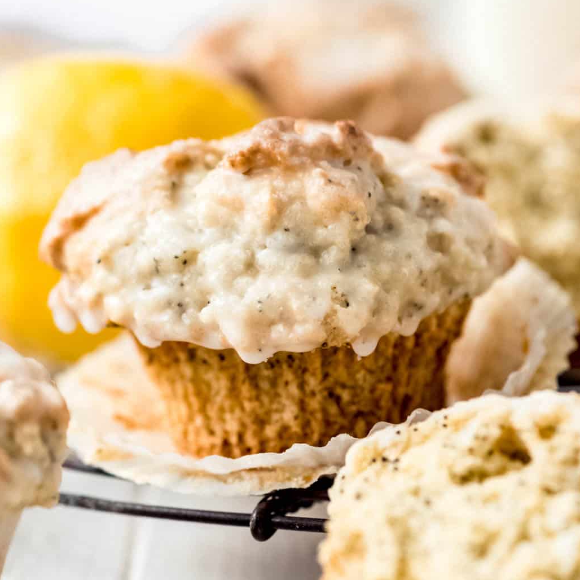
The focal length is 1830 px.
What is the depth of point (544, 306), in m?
0.355
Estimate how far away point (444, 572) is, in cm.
25.7
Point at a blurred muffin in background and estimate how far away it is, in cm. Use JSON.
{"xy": [334, 62], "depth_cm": 48.9}
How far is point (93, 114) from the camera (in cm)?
41.7
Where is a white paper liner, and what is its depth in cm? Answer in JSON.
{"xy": [475, 365], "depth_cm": 35.1}
